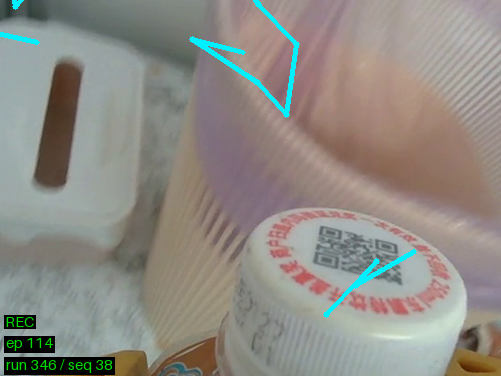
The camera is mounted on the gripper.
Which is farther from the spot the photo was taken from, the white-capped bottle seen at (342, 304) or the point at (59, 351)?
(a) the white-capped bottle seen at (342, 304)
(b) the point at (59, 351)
(b)
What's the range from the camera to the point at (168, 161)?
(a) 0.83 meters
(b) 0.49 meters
(b)
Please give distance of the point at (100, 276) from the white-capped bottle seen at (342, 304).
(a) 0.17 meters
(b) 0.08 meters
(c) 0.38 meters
(c)
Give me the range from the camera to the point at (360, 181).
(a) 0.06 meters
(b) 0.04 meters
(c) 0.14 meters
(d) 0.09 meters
(c)
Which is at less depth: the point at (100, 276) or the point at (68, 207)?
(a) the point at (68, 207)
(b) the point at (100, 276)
(a)
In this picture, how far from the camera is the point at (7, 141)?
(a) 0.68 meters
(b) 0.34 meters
(b)
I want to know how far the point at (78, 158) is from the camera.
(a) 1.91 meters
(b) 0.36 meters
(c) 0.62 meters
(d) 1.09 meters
(b)
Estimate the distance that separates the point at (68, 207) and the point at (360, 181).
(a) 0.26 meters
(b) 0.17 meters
(a)
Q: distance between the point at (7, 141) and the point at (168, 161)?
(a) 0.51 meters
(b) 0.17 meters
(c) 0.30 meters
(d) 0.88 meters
(b)
